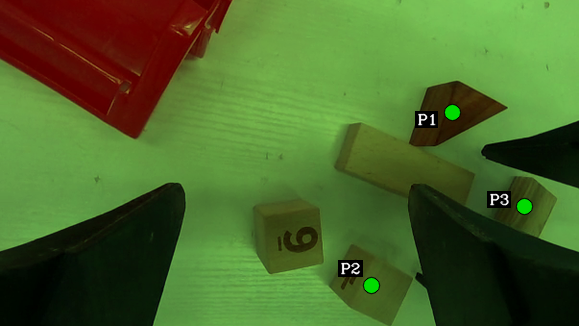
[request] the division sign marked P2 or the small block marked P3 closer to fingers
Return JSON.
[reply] {"result": "division sign"}
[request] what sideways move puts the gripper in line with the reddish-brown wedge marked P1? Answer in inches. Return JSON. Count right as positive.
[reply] {"right_in": 3.6}
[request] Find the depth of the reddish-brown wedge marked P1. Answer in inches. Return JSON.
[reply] {"result_in": 8.7}
